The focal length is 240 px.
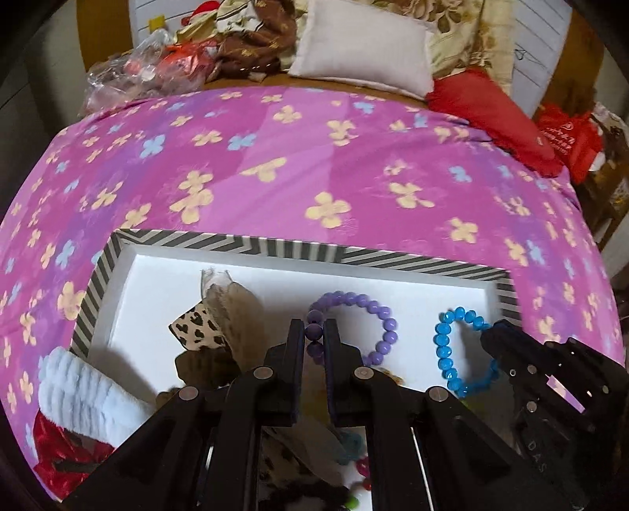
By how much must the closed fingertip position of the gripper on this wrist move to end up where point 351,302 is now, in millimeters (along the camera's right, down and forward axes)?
(26, -8, 38)

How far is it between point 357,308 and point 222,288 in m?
0.093

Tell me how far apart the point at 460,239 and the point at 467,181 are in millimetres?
122

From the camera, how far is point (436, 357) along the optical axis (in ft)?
0.504

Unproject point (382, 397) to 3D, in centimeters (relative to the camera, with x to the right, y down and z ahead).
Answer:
(2.1, 4.1, 6.4)

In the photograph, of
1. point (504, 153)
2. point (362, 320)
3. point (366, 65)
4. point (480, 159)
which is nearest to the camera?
point (362, 320)

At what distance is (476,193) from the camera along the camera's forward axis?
0.855 ft

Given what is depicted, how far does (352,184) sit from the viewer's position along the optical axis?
0.232 m

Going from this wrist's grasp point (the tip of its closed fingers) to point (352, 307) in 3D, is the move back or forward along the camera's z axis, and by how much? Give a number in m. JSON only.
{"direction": "forward", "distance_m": 0.037}

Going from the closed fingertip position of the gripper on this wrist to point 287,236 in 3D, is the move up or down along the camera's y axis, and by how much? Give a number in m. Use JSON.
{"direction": "up", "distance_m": 0.057}

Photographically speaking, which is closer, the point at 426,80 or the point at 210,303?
the point at 210,303

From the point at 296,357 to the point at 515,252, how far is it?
0.286m

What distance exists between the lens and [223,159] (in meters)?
0.245

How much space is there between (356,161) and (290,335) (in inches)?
8.11

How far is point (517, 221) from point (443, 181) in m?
0.132

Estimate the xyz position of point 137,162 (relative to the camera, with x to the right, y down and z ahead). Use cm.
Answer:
(-24.0, -13.8, 24.1)

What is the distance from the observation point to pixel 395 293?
0.577ft

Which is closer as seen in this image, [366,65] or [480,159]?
[480,159]

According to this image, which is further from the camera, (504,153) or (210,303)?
(504,153)

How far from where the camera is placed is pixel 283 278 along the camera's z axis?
174 mm

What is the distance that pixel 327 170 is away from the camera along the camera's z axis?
8.98 inches

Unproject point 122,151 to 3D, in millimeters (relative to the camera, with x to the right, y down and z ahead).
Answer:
(-299, -175, 256)

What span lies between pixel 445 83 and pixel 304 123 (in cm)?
52.2

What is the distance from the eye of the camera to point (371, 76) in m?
0.481

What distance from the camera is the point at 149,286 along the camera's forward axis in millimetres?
160

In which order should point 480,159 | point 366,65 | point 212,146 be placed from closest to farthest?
point 212,146 → point 480,159 → point 366,65

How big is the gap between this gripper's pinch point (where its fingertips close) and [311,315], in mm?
29
